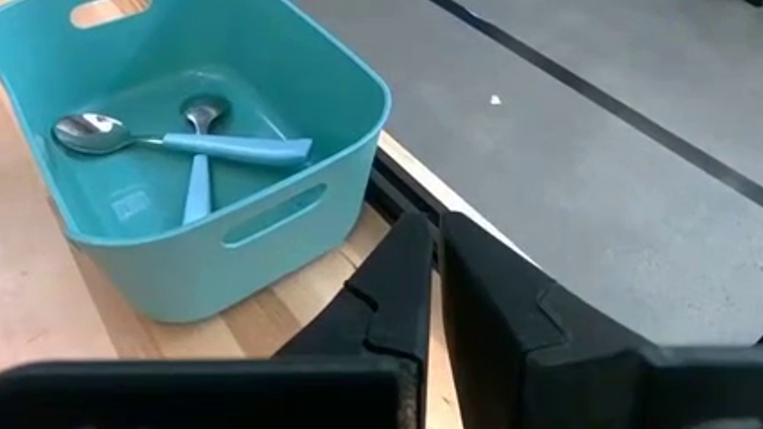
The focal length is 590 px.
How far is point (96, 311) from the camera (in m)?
0.266
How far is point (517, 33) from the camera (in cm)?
209.5
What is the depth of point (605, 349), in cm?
5.9
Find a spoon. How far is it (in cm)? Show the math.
Position in the image: (88, 133)
Edge pixels: (52, 131), (309, 147)
Apparent span = √((309 − 52)² + (147 − 131)²) = 257 px
Physical span ≈ 15.1 cm
Depth = focal length × physical span / apparent span = 590 × 15.1 / 257 = 34.7 cm
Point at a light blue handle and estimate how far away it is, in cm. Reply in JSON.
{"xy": [239, 148], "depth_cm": 32.3}
